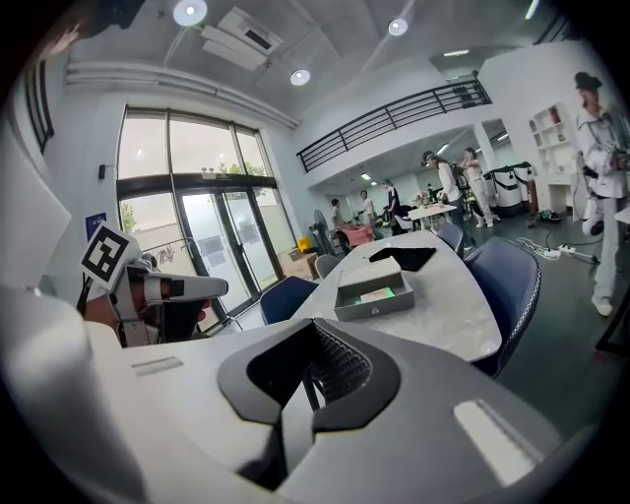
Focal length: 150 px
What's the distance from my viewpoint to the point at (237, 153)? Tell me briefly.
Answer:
2.91 m.
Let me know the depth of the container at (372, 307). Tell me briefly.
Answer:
0.40 m or so.
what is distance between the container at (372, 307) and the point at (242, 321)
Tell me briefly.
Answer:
It's about 2.41 m.
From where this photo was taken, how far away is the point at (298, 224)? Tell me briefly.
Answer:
Somewhere near 3.81 m.
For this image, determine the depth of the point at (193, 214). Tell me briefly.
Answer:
I'd say 2.07 m.
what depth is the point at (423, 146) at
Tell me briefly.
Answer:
That's 3.05 m.
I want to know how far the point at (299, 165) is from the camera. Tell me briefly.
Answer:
4.31 m.
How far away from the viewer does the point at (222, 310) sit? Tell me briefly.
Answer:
The camera is 2.15 m from the point at (222, 310).
